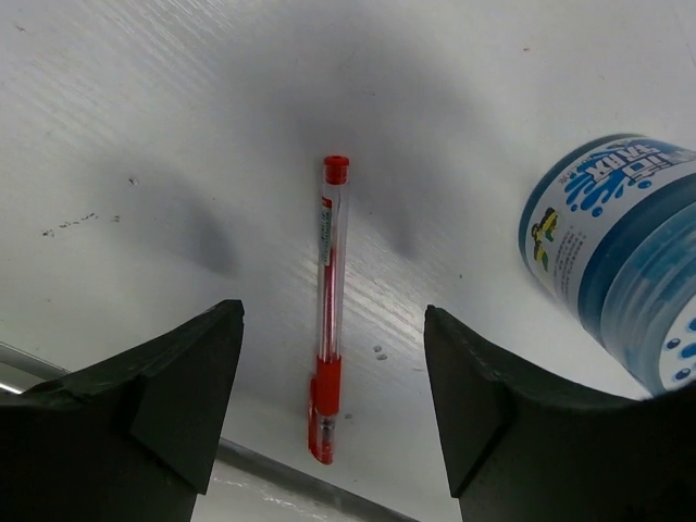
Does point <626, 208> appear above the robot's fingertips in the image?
yes
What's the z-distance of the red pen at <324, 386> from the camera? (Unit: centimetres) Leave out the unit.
18.6
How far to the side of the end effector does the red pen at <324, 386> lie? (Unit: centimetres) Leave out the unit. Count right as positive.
-0.4
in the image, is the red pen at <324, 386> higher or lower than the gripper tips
lower
